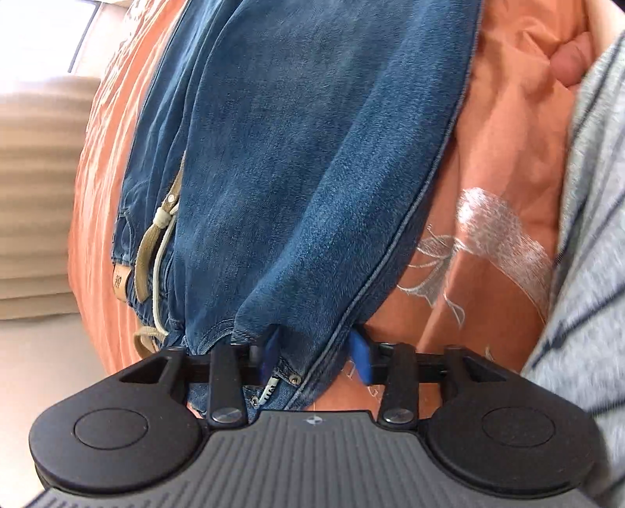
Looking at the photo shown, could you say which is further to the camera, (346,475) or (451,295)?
(451,295)

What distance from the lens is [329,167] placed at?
0.501ft

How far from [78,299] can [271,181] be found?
0.949 metres

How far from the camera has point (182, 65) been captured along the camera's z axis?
10.74 inches

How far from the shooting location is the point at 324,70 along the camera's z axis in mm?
150

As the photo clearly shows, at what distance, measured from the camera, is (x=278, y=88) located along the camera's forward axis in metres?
0.169

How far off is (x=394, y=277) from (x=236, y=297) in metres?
0.111

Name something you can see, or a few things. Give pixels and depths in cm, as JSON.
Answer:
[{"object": "tan drawstring", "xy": [152, 242], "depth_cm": 27.0}]

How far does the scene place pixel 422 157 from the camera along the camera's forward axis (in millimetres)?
120

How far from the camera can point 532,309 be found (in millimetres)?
101

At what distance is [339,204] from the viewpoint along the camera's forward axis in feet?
0.470

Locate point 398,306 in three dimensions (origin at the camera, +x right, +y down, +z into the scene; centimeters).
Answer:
(4.1, 2.2, 13.7)

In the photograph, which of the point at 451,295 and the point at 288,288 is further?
the point at 288,288

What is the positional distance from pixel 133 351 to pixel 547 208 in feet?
1.668

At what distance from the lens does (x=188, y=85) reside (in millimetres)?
239

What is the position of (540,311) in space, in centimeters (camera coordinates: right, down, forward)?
(10.0, 2.2, 9.9)

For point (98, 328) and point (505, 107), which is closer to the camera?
point (505, 107)

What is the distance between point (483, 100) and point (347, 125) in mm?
74
